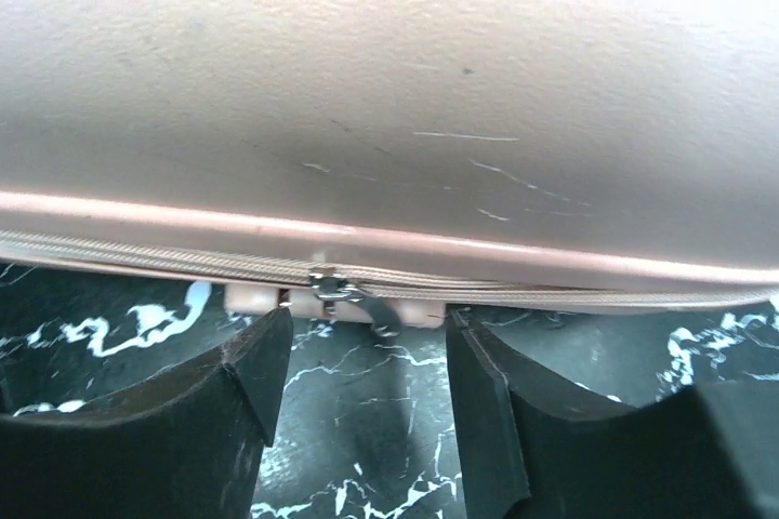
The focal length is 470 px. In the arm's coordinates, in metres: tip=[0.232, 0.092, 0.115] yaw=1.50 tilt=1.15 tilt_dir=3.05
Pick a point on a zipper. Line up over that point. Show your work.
Zipper: pixel (9, 245)
Where the gripper would land: (366, 350)
Gap right in the picture ≈ -0.106 m
Gap up in the picture ≈ 0.020 m
Picture right, in the arm's axes = (cos(yaw), sin(yaw)) = (cos(1.50), sin(1.50)) = (0.071, 0.997)
Picture up, in the arm's axes = (-sin(yaw), cos(yaw)) = (-0.997, 0.071)
Move = gap right × picture right + gap up × picture up = -0.106 × (0.071, 0.997) + 0.020 × (-0.997, 0.071) = (-0.027, -0.104) m
Target = tip + move = (0.232, 0.092) + (-0.027, -0.104) = (0.205, -0.012) m
Distance to move = √((-0.027)² + (-0.104)²) = 0.107 m
Already lined up (within 0.02 m)? 0.107 ≥ 0.02, so no
